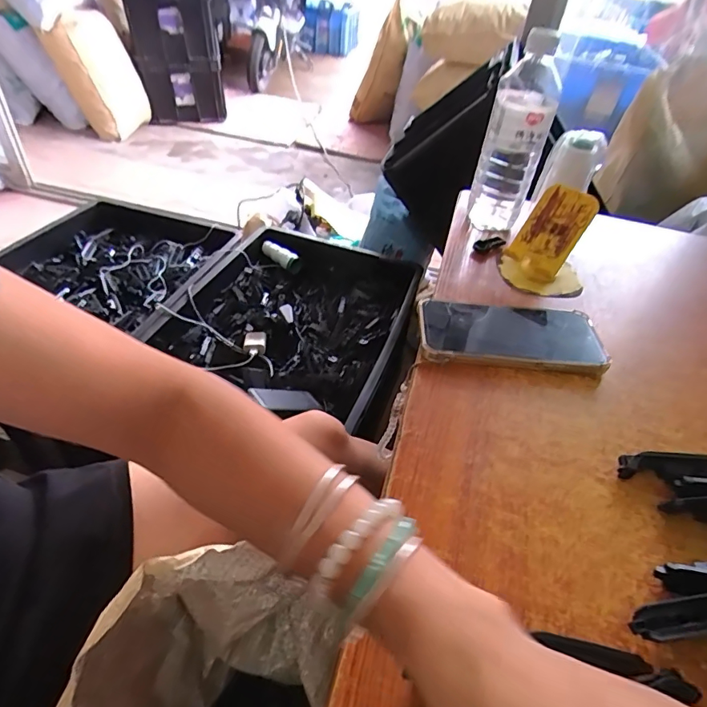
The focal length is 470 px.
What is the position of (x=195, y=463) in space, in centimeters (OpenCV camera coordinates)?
(-8.3, 5.8, 24.8)

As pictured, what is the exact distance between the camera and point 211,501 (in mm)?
248

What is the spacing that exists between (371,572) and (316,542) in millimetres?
32

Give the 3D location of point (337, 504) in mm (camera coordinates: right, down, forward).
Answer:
(-8, 71, 222)

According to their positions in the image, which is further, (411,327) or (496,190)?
(411,327)

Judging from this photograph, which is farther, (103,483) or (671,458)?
(103,483)

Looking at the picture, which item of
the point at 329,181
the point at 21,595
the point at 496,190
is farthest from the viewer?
the point at 329,181

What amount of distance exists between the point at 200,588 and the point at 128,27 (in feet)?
9.22

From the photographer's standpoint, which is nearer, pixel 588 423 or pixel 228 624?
pixel 228 624

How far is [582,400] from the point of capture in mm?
404

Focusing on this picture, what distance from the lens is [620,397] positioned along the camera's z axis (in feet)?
1.34

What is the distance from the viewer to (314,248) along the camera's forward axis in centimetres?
110.8

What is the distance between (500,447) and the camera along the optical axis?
36.4 cm

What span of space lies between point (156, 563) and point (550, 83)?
1.963 ft

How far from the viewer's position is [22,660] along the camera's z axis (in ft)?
1.06

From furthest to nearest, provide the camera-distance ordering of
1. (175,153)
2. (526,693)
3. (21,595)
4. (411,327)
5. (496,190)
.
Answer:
(175,153) > (411,327) > (496,190) > (21,595) > (526,693)

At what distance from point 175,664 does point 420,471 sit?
23.6 centimetres

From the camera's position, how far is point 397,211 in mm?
1101

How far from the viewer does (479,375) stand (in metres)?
0.42

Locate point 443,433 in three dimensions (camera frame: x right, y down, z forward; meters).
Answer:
(0.069, 0.061, 0.362)

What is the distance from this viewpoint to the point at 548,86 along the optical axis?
528 mm

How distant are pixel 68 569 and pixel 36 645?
2.09 inches

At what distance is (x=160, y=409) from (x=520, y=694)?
202 mm
